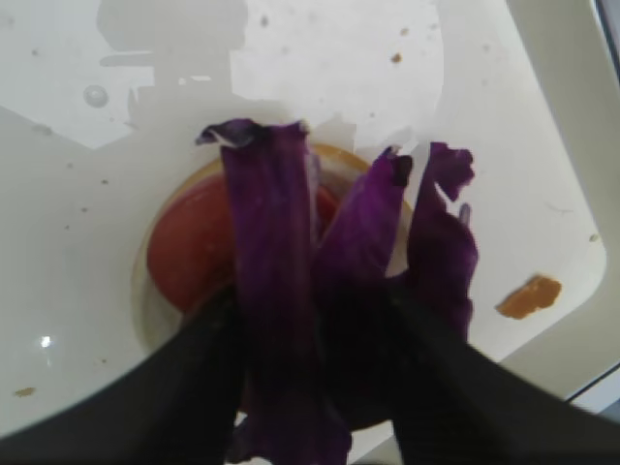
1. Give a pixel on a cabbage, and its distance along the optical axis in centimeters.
x=329, y=321, 12 centimetres
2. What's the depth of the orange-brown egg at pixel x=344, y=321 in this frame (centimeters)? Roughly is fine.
I can't answer that: there isn't an orange-brown egg in the photo.
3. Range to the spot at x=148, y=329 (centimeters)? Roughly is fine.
Roughly 15 centimetres.
